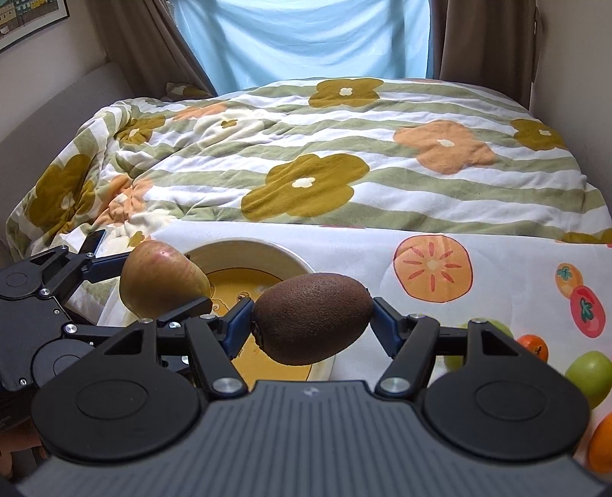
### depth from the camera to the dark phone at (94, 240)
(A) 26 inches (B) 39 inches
(A) 26 inches

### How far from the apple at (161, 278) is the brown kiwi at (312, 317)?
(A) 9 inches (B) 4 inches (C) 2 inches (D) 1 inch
(B) 4 inches

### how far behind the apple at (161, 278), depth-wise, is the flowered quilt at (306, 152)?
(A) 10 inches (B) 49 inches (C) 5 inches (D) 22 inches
(D) 22 inches

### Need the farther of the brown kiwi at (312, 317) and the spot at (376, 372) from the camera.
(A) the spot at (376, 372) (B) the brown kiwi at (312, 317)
(A) the spot at (376, 372)

